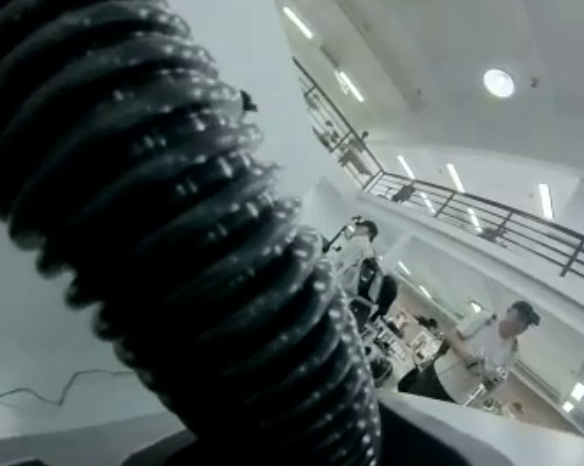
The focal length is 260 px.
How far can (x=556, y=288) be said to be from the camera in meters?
2.30

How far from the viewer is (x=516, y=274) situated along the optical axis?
9.515 ft

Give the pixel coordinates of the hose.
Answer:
[151, 230]

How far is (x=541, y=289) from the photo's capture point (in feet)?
8.26

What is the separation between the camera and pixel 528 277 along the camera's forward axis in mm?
2712
